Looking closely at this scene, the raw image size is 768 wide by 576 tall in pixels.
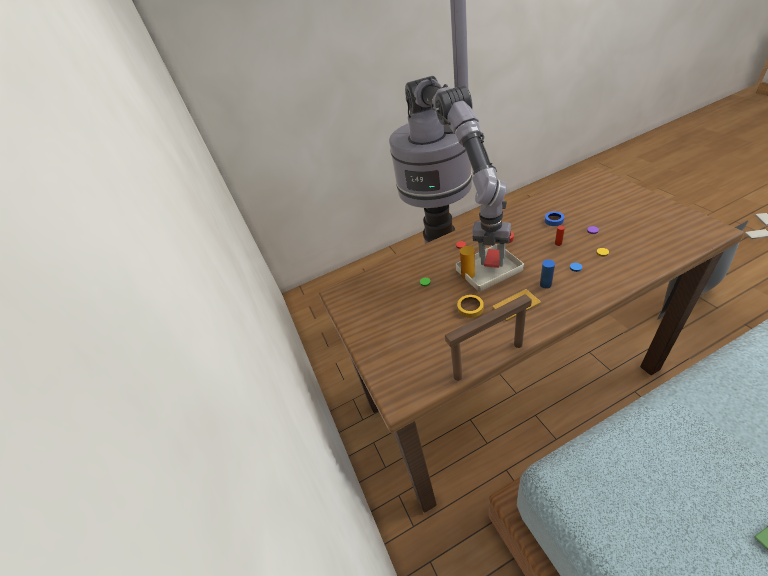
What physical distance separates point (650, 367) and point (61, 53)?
84.81 inches

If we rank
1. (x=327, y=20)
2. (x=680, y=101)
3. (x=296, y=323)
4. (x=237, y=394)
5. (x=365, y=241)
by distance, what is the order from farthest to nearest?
(x=680, y=101) > (x=365, y=241) > (x=296, y=323) > (x=327, y=20) > (x=237, y=394)

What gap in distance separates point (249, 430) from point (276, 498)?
0.246 feet

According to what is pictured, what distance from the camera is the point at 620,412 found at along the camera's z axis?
1.230 m

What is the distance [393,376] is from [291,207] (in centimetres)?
156.0

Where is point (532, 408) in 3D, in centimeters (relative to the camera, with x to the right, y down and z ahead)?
(68.1, 55.2, 179.5)

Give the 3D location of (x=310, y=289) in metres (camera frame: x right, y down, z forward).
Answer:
(-0.500, 0.010, 2.665)

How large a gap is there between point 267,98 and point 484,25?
51.02 inches

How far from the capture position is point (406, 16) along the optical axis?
2.015 meters

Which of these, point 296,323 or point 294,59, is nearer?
point 294,59

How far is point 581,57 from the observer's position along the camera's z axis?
2.620 metres

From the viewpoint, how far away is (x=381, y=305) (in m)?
1.315

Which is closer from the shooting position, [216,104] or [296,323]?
[216,104]

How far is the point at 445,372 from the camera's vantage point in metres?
1.086

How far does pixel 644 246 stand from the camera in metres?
1.292

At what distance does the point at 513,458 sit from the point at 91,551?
175.8cm

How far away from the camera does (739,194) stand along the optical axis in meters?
2.575

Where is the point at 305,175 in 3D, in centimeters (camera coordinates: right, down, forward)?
(-45.6, -65.4, 227.6)

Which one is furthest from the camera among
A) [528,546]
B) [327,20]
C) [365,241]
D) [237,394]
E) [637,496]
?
[365,241]

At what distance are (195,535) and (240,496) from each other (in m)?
0.096

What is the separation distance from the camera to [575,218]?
1456 millimetres

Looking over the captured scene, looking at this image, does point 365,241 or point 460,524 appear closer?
point 460,524

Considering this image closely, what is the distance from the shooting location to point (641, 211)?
141.8 cm
